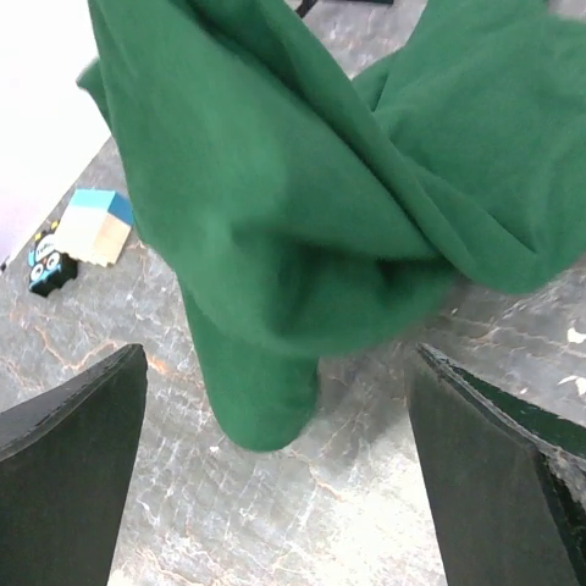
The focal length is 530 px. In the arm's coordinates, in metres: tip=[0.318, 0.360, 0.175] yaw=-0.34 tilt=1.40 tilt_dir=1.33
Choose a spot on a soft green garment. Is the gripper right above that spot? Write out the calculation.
Soft green garment: pixel (543, 137)
Where the gripper would land: (432, 454)
Gap right in the picture ≈ 0.090 m
Gap up in the picture ≈ 0.154 m
Picture right, in the arm's axes = (cos(yaw), sin(yaw)) = (cos(-0.34), sin(-0.34)) = (0.943, -0.333)
Picture up, in the arm's axes = (-sin(yaw), cos(yaw)) = (0.333, 0.943)
Move = gap right × picture right + gap up × picture up = 0.090 × (0.943, -0.333) + 0.154 × (0.333, 0.943) = (0.136, 0.115) m
Target = tip + move = (0.318, 0.360) + (0.136, 0.115) = (0.454, 0.475) m
Length of the move = √(0.136² + 0.115²) = 0.178 m
Lined up (within 0.02 m)? 0.178 ≥ 0.02, so no
